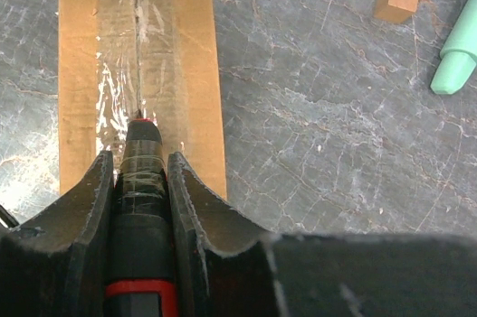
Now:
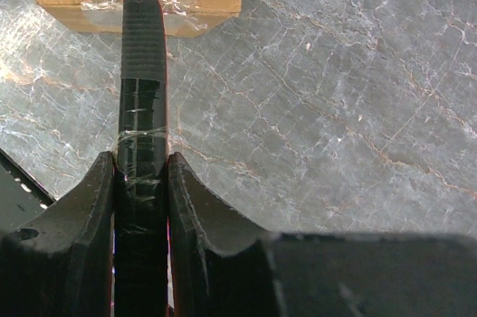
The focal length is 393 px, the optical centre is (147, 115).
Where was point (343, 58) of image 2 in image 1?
[353, 156]
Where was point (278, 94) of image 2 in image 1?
[298, 192]
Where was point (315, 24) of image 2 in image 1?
[322, 129]
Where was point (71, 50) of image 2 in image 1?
hidden
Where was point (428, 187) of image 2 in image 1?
hidden
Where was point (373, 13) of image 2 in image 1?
[373, 115]
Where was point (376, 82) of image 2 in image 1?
[389, 176]
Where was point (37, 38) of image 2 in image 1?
hidden
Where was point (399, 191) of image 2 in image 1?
hidden
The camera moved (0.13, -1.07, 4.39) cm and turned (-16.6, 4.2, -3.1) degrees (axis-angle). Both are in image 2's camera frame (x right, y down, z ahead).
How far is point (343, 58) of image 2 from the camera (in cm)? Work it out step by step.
Same point in image 1: (353, 156)
Lens distortion: small
With the camera's turn undone = (353, 156) rotated by (16.6, -4.2, 3.1) degrees = (320, 52)
Shift in x = 320 − 343 = -23 px
Pixels from centre = 320 − 147 = 173 px
Depth = (focal length × move right − pixels from centre × move ahead) ÷ shift = (393 × 0.13 − 173 × 4.39) ÷ (-23) = (51.09 − 759.47) ÷ (-23) = -708.38 ÷ (-23) = 30.8 cm
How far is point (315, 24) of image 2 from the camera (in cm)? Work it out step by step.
Same point in image 1: (322, 129)
Lens distortion: small
With the camera's turn undone = (322, 129) rotated by (16.6, -4.2, 3.1) degrees = (295, 23)
Shift in x = 295 − 315 = -20 px
Pixels from centre = 295 − 147 = 148 px
Depth = (focal length × move right − pixels from centre × move ahead) ÷ shift = (393 × 0.13 − 148 × 4.39) ÷ (-20) = (51.09 − 649.72) ÷ (-20) = -598.63 ÷ (-20) = 29.9 cm
